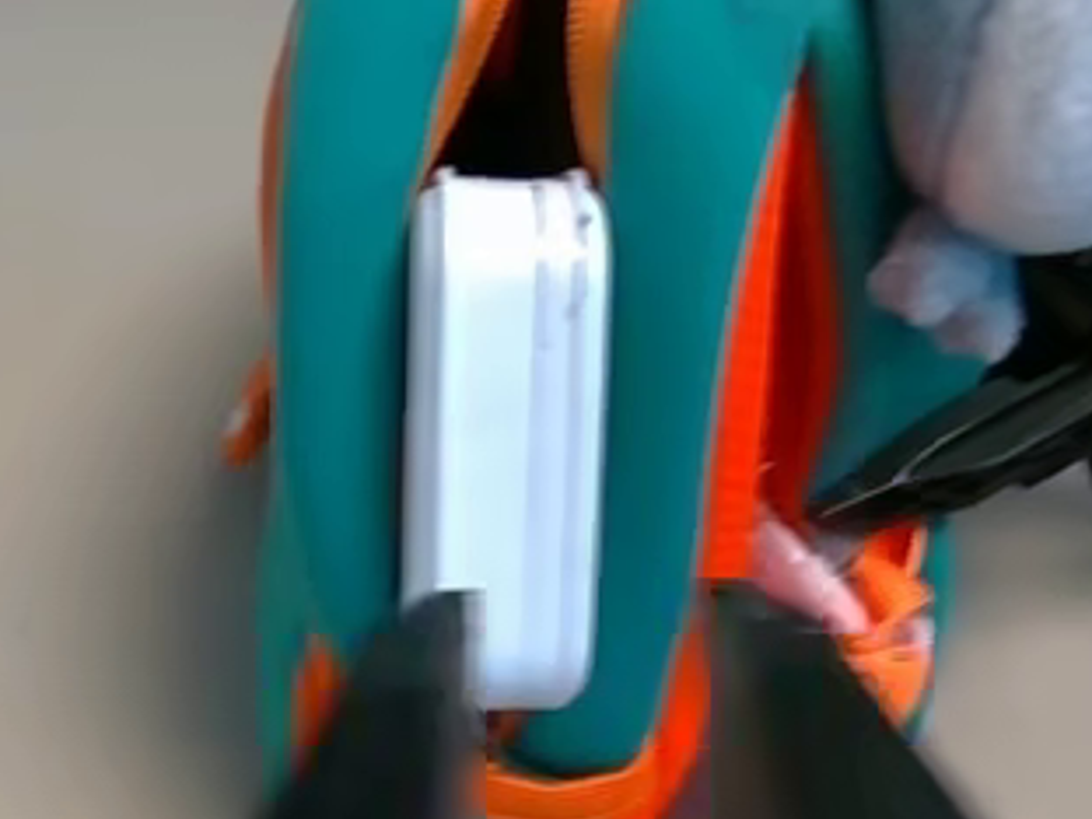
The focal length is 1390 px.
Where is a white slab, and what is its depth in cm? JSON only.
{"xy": [509, 428], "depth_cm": 21.8}
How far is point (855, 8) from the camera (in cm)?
21.8
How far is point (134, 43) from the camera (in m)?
0.615
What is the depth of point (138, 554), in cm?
41.8
